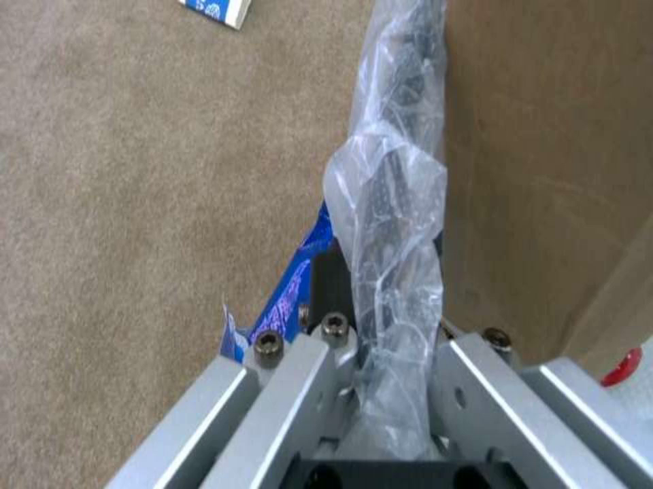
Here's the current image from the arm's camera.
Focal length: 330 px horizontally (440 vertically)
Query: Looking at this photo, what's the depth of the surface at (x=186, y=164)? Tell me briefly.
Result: That's 18.6 inches.
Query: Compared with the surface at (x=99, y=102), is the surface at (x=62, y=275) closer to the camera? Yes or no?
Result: Yes
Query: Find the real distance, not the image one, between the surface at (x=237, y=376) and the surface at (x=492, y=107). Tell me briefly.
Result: Close to 3.5 inches.
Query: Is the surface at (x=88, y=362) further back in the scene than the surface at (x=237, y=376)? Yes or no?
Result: Yes
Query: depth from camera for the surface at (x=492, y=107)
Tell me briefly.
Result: Roughly 3.7 inches from the viewpoint.
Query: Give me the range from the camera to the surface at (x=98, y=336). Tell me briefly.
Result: 15.4 inches.
